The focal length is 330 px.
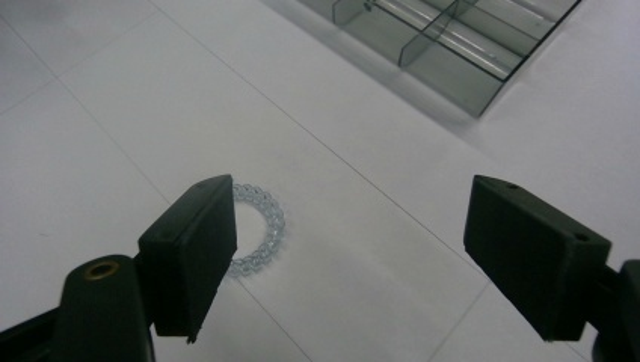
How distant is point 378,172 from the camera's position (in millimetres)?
199

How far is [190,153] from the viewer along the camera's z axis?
0.690 ft

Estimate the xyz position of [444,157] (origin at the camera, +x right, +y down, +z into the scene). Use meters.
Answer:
(0.077, -0.014, 0.201)

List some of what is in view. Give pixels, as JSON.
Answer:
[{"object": "bracelet", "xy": [276, 220]}]

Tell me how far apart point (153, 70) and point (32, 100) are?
0.283ft

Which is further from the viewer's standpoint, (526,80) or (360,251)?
(526,80)

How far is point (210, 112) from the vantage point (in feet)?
0.728

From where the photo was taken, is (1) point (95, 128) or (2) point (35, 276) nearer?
(2) point (35, 276)

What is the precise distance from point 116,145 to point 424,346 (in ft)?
0.722

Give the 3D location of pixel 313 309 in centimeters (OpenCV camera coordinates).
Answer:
(-0.3, 6.8, 17.2)

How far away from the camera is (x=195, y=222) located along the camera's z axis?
2.81 inches

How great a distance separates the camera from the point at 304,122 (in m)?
0.215

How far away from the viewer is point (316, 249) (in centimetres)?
18.3

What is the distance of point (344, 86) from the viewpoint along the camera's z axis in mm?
224

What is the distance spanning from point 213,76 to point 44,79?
0.126m

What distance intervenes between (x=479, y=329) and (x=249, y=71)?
213mm

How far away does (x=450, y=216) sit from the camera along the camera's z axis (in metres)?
0.187

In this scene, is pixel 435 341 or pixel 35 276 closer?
pixel 435 341
